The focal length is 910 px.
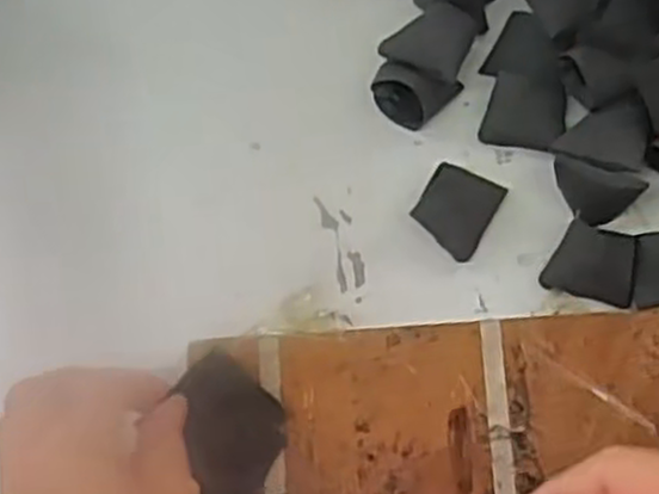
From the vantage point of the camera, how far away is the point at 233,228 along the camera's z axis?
46.2 cm

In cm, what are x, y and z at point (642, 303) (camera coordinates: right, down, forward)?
(14.7, 2.7, 41.2)

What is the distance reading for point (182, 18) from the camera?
50.8 cm

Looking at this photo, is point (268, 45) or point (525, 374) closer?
point (525, 374)

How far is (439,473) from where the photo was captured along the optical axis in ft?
1.290

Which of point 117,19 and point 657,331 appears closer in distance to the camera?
point 657,331

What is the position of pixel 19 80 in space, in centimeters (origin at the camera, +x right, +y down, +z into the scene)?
(-16.0, -8.7, 50.6)

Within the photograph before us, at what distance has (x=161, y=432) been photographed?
1.185 feet

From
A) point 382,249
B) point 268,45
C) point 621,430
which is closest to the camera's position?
point 621,430

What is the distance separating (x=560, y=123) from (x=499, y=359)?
5.03 inches

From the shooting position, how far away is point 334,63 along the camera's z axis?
1.596 feet

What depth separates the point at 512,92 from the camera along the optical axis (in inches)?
17.69

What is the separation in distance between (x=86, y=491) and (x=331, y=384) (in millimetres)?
121

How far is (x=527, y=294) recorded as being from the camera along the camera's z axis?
0.427 meters

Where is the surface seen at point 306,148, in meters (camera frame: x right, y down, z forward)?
(-0.010, -0.050, 0.471)

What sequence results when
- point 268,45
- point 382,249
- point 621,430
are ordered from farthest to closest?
1. point 268,45
2. point 382,249
3. point 621,430

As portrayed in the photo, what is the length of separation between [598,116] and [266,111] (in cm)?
16.9

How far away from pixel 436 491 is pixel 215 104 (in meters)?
0.230

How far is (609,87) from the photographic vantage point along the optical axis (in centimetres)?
42.3

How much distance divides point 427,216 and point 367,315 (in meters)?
0.055

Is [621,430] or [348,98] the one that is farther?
[348,98]

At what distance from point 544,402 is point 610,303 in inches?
2.32

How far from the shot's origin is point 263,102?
483mm
